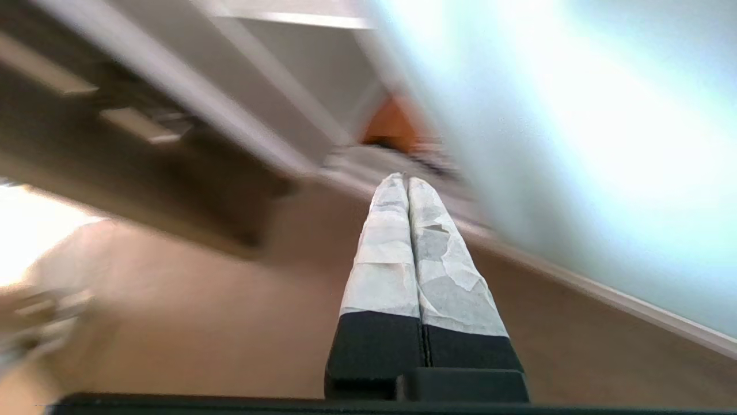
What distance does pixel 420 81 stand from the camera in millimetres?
342

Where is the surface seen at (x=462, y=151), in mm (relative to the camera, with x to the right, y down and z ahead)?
(108, -67, 437)

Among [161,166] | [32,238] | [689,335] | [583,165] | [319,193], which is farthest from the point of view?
[32,238]

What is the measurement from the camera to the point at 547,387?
26.60 inches

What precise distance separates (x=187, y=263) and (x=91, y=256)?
593mm

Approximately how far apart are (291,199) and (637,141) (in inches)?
37.14

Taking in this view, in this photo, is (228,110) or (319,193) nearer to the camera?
(228,110)

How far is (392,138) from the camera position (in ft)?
2.673

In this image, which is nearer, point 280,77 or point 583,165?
point 583,165

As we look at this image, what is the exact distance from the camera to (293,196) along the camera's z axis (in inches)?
43.41

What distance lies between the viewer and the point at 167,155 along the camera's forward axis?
138.9cm

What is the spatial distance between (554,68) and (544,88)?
0.89 inches

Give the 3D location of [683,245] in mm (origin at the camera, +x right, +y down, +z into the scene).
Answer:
(309, 36, 363)

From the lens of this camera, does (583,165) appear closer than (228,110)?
Yes

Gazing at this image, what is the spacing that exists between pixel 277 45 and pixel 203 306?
2.575 feet

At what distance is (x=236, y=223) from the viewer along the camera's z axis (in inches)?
45.93

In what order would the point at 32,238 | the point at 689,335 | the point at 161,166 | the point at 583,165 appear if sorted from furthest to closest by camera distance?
the point at 32,238, the point at 161,166, the point at 689,335, the point at 583,165

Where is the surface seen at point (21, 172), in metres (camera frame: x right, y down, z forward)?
(-0.588, -0.062, 0.617)

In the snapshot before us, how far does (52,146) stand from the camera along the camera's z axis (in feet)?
2.405

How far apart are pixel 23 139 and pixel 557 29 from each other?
0.877 meters

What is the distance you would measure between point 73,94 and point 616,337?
165.5 centimetres

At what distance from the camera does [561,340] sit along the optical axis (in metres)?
0.691

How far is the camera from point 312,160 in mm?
959
